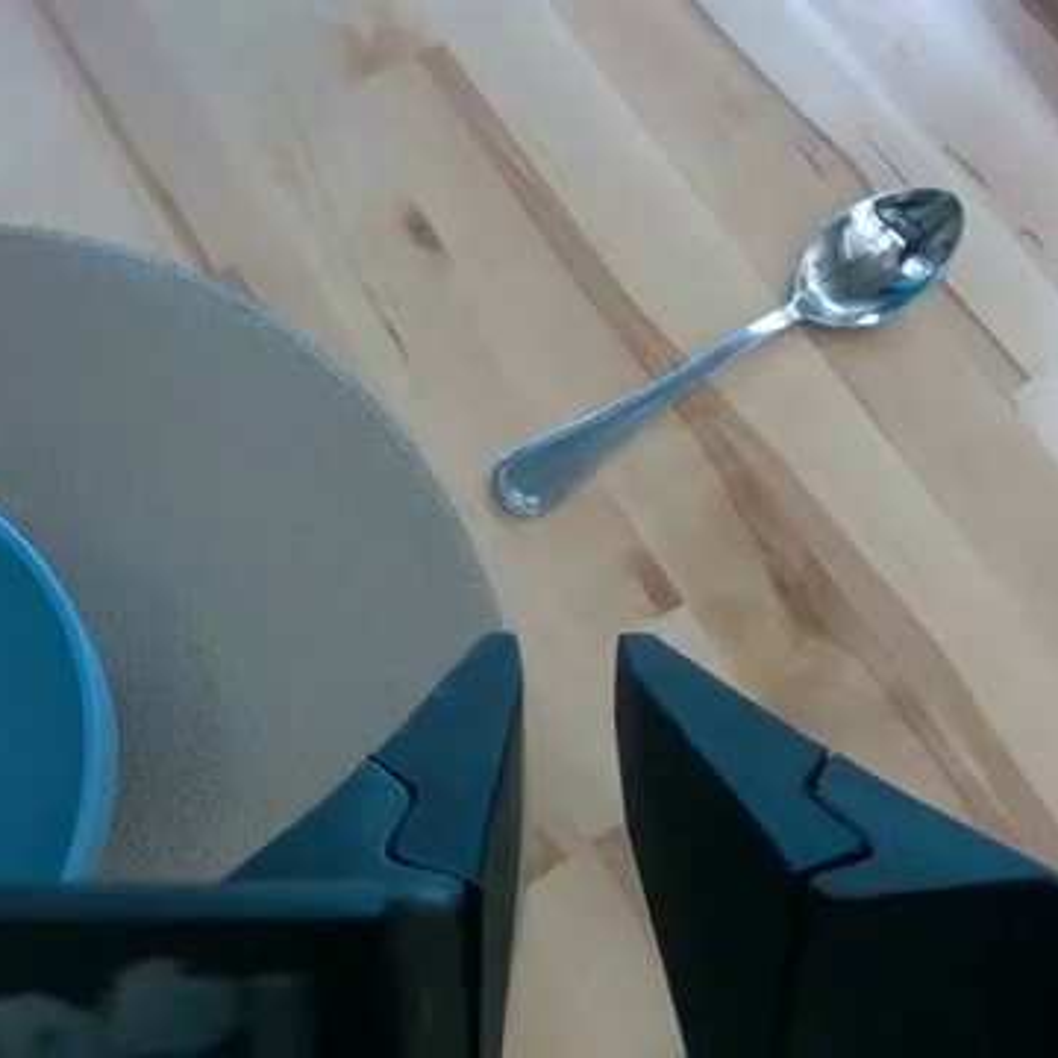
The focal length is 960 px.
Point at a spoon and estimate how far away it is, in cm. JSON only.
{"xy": [871, 265], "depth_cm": 31.1}
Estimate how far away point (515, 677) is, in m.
0.09
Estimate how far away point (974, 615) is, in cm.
29.5
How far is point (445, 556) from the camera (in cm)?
29.5
